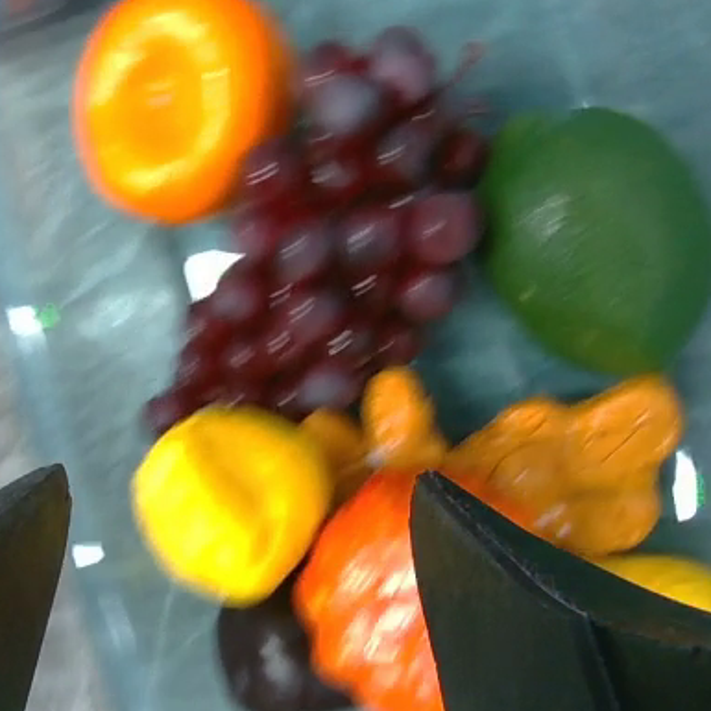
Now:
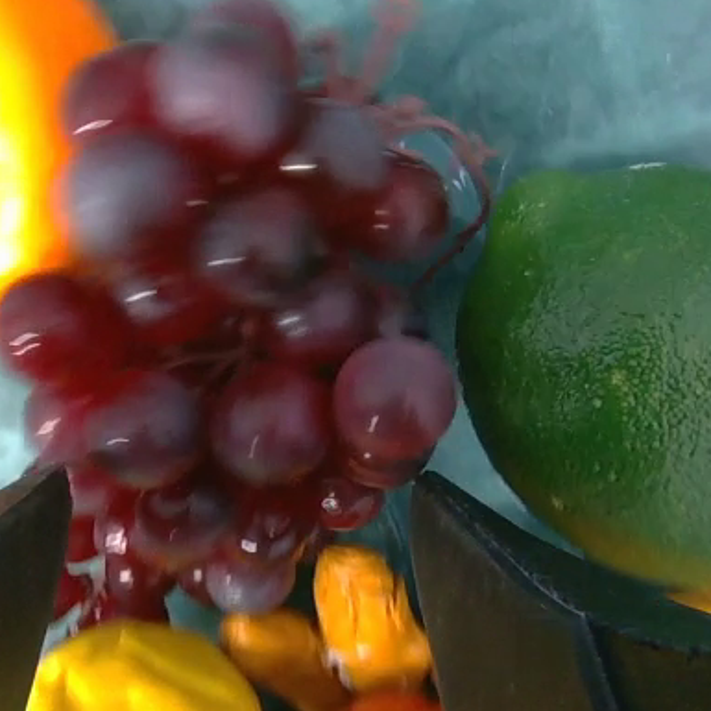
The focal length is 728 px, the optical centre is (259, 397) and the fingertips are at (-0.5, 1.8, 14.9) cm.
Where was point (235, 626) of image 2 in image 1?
[313, 418]
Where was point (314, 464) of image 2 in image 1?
[393, 259]
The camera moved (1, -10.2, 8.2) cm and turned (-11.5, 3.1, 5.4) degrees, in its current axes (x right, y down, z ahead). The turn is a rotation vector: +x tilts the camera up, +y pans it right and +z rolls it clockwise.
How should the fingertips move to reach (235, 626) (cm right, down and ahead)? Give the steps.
Same point in image 1: (313, 418)
Lens distortion: small
With the camera's turn undone = (313, 418) rotated by (11.5, -3.1, -5.4) degrees = (269, 268)
Parallax in y = 268 - 626 = -358 px
Pixels from centre = 268 - 397 = -129 px
Depth = (focal length × move down - pixels from centre × move ahead) / parallax = (728 × (-10.2) - (-129) × 8.2) / (-358) = (-7425.6 - (-1057.8)) / (-358) = -6367.8 / (-358) = 17.8 cm
Right of the camera = (x - centre x) × depth / focal length = (235 - 259) × 17.8 / 728 = -0.6 cm
Down from the camera = (y - centre y) × depth / focal length = (626 - 397) × 17.8 / 728 = 5.6 cm
From the fingertips = (right, down, depth) - fingertips = (-0.6, 5.6, 17.8) - (-0.5, 1.8, 14.9) = (-0.1, 3.8, 2.9) cm
If I closed now, would that point be between the fingertips? no
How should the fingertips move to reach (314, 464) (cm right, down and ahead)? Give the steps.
Same point in image 1: (393, 259)
Lens distortion: small
With the camera's turn undone = (393, 259) rotated by (11.5, -3.1, -5.4) degrees = (338, 90)
Parallax in y = 90 - 464 = -374 px
Pixels from centre = 90 - 397 = -307 px
Depth = (focal length × move down - pixels from centre × move ahead) / parallax = (728 × (-10.2) - (-307) × 8.2) / (-374) = (-7425.6 - (-2517.4)) / (-374) = -4908.2 / (-374) = 13.1 cm
Right of the camera = (x - centre x) × depth / focal length = (314 - 259) × 13.1 / 728 = 1.0 cm
Down from the camera = (y - centre y) × depth / focal length = (464 - 397) × 13.1 / 728 = 1.2 cm
From the fingertips = (right, down, depth) - fingertips = (1.0, 1.2, 13.1) - (-0.5, 1.8, 14.9) = (1.5, -0.6, -1.8) cm
If I closed now, would that point be between the fingertips? maybe
